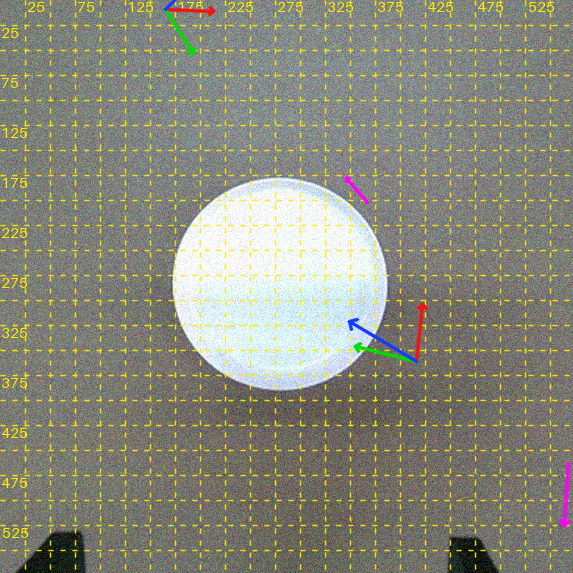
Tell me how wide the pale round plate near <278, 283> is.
roughly 18.7 centimeters
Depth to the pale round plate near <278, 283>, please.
roughly 54.7 centimeters
